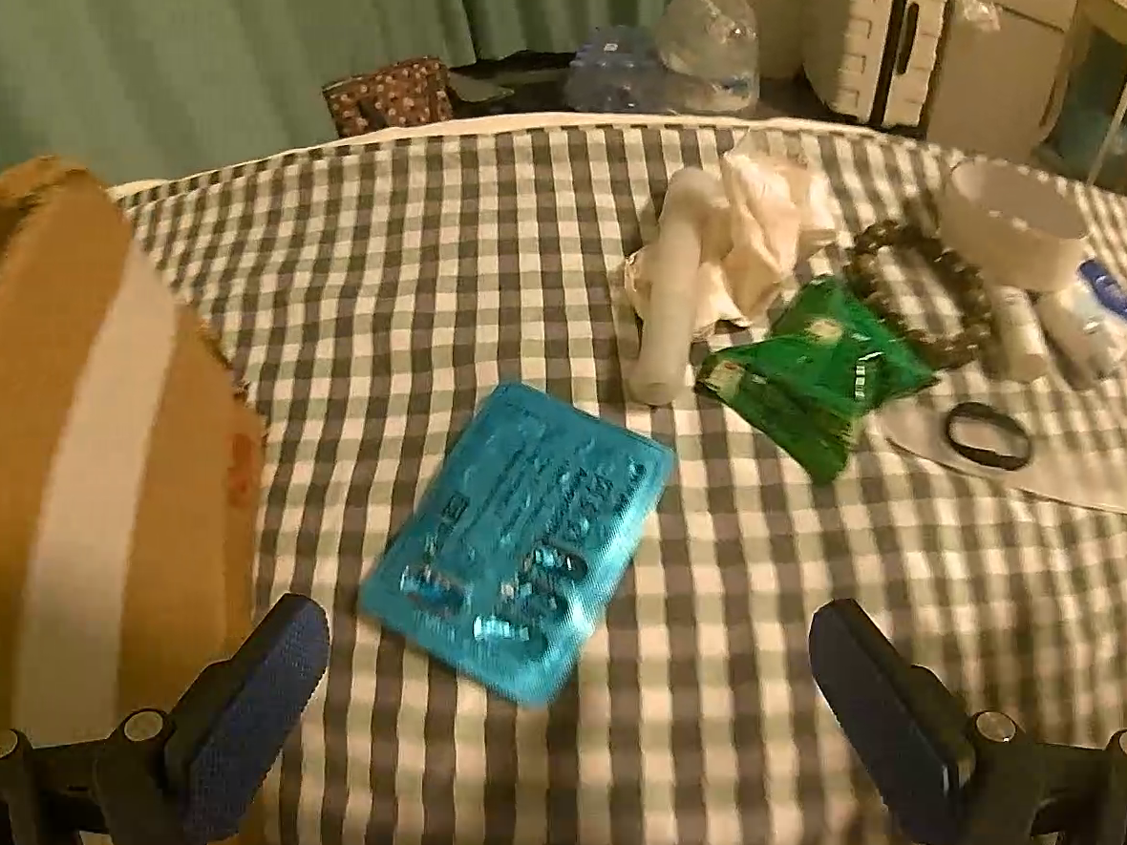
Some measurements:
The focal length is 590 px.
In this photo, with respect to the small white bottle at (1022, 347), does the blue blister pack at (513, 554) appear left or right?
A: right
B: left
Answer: B: left
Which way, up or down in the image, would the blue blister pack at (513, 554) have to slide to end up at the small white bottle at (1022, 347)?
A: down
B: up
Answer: B: up
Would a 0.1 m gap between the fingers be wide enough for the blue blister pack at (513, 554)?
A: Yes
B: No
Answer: A: Yes
